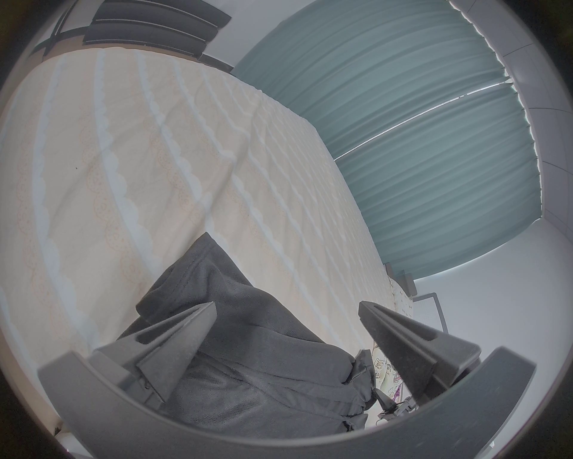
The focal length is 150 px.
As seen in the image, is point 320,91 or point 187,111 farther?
point 320,91

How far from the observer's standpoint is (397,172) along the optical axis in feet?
3.929

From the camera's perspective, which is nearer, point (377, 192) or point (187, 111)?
point (187, 111)

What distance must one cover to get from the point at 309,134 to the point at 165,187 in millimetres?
859

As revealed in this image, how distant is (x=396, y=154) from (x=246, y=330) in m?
1.644

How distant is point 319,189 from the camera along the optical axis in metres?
0.498

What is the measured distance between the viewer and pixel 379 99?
0.988 m

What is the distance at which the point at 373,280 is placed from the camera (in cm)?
71.4

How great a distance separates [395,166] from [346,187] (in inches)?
27.02

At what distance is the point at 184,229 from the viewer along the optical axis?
13.6 cm

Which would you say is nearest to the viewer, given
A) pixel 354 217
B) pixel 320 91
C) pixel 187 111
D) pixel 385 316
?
pixel 385 316

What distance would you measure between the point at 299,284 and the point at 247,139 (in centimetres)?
28.1

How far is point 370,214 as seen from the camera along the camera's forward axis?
147.3 centimetres

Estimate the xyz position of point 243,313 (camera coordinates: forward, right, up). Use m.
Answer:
(0.142, -0.042, -0.086)

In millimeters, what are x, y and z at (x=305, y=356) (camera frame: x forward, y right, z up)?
(170, 26, -169)

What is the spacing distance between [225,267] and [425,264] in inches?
85.70

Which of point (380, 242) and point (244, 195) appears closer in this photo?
point (244, 195)

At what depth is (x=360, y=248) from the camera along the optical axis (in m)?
0.693

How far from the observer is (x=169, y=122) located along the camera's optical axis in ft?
0.497

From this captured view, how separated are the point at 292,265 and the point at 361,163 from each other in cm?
143.6

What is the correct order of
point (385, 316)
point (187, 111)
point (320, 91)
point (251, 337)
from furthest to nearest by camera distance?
1. point (320, 91)
2. point (187, 111)
3. point (251, 337)
4. point (385, 316)

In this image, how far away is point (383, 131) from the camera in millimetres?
1102

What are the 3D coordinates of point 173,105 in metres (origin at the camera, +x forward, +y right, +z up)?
(0.163, -0.171, 0.189)
